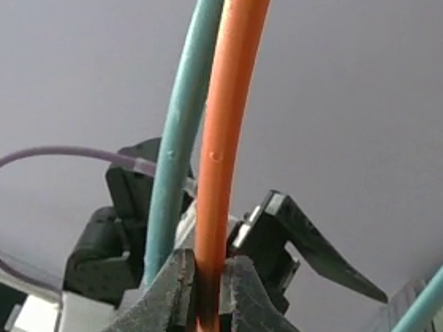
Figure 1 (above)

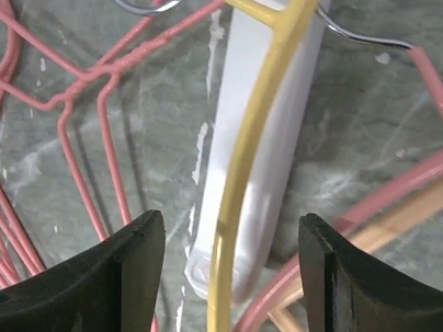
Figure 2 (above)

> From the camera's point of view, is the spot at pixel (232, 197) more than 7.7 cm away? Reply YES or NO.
YES
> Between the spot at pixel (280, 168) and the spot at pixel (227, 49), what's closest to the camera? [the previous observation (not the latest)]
the spot at pixel (227, 49)
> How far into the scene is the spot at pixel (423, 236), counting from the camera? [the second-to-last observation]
88.5 cm
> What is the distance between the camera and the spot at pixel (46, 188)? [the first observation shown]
92.8 cm
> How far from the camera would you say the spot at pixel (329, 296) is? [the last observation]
9.8 cm
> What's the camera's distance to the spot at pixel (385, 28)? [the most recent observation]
14.8 cm
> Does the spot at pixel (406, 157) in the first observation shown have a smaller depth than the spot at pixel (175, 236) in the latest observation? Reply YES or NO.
NO
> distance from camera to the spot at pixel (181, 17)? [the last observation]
18.5 cm
